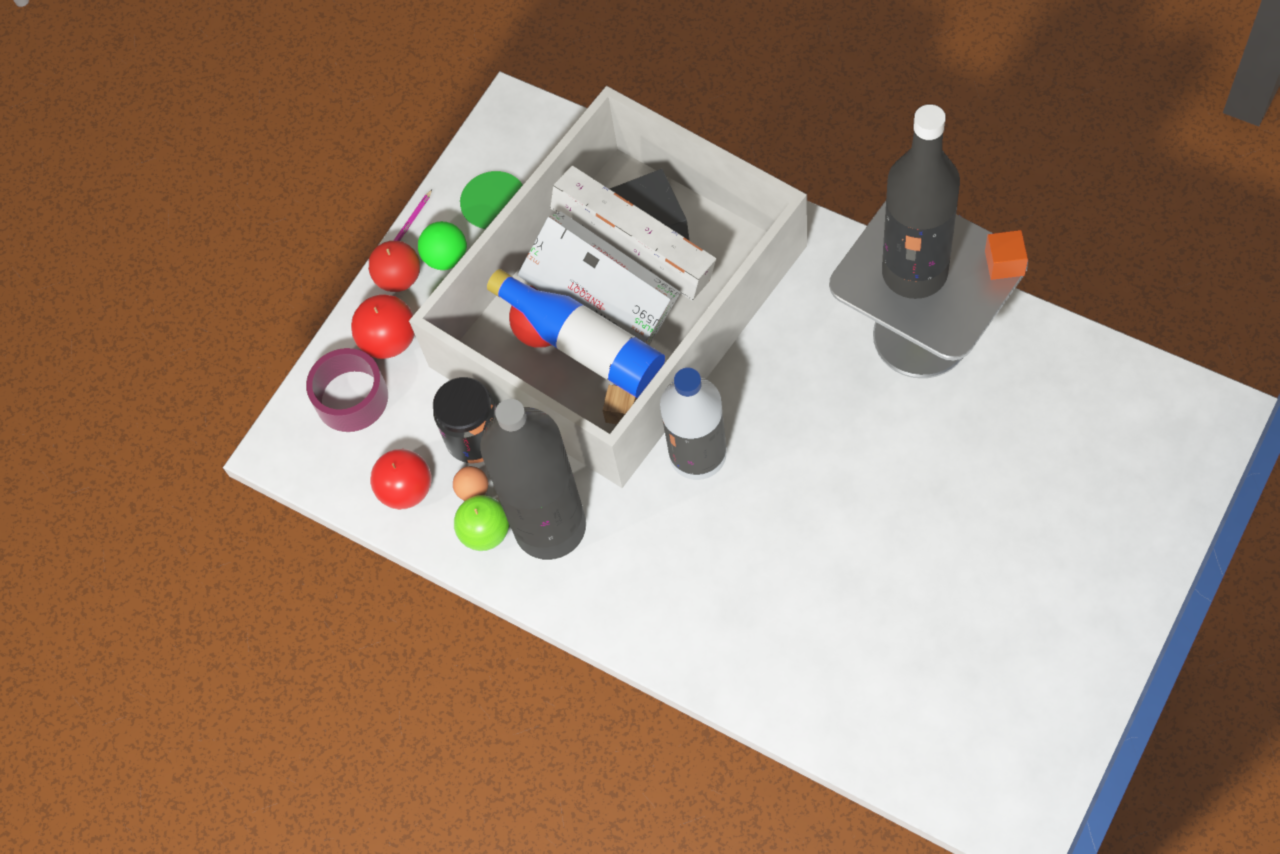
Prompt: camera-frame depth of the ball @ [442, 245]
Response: 226 cm

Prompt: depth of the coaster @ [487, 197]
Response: 235 cm

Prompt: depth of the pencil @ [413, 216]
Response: 234 cm

